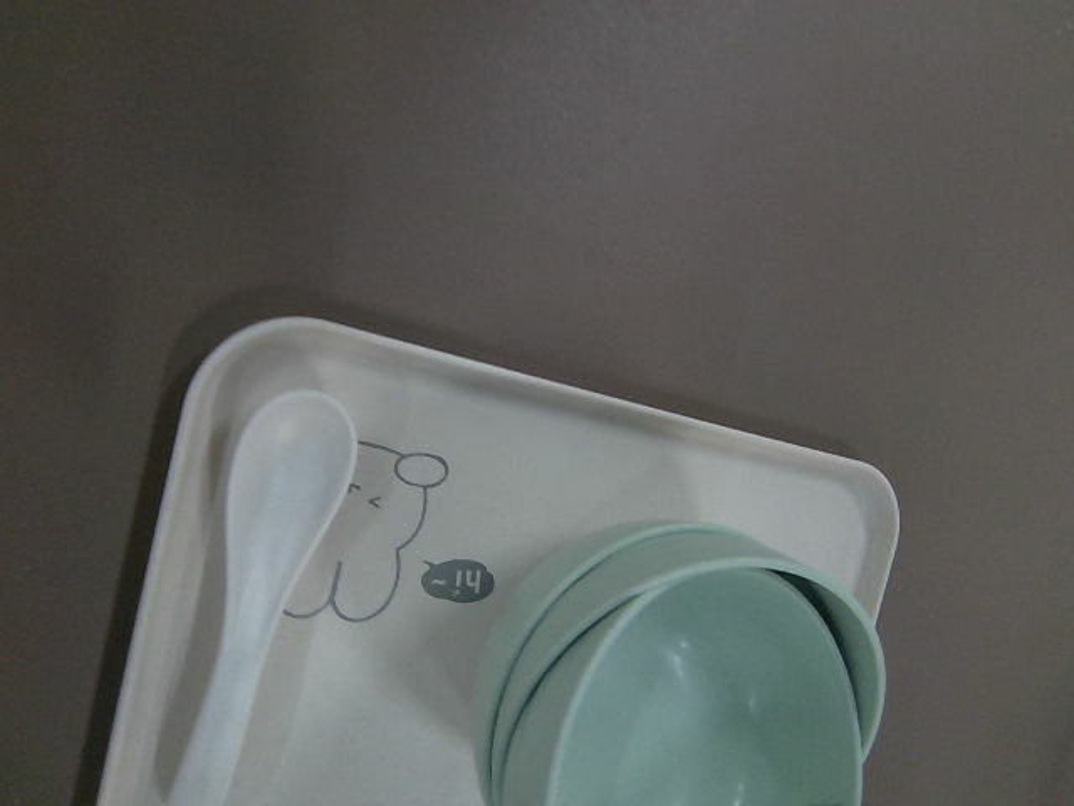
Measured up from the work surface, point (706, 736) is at 1.4 in.
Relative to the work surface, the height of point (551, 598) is 1.9 in.
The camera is 10.4 in above the work surface.
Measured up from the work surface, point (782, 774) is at 2.2 in.
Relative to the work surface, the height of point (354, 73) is 0.0 in.
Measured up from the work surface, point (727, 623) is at 1.8 in.
